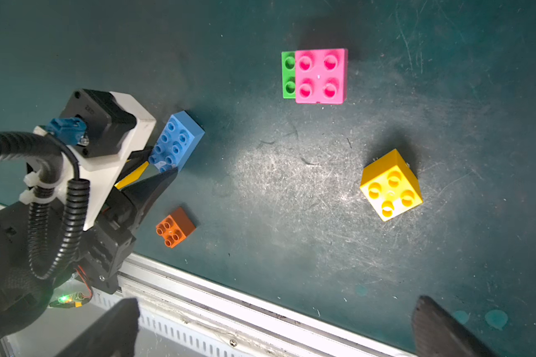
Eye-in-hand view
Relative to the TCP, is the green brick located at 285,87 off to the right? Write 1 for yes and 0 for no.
1
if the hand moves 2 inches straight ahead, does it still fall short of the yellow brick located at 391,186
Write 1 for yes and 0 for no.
1
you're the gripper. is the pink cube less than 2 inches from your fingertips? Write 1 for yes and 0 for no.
0
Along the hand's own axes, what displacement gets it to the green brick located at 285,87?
Move the gripper 0.4 inches right, 1.5 inches up and 5.7 inches forward.
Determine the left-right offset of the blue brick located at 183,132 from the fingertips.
My estimate is 3.4 inches left.
